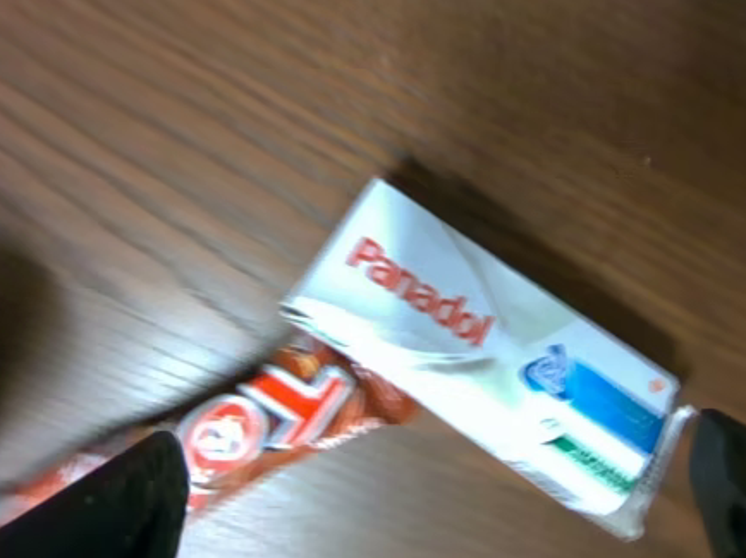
The box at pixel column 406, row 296 lies roughly 8.0 centimetres from the fingertips.
